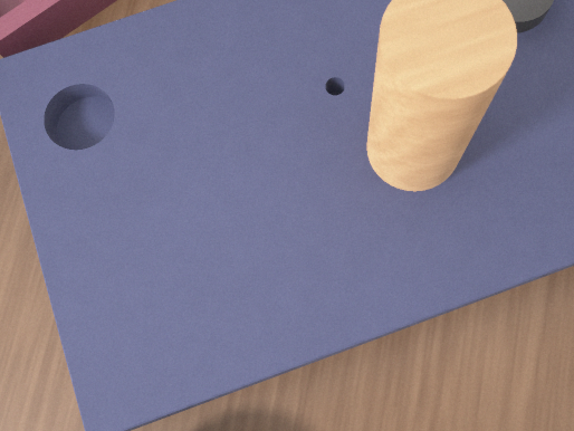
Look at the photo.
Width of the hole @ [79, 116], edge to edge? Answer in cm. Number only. 2.3
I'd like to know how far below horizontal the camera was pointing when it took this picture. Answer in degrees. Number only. 74
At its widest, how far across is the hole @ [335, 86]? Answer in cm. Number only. 0.7
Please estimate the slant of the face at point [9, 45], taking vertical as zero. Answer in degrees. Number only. 0
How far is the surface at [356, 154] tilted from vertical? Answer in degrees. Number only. 90
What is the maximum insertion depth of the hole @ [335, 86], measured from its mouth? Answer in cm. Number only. 1.0
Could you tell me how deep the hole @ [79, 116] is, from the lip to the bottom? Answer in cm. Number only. 0.9
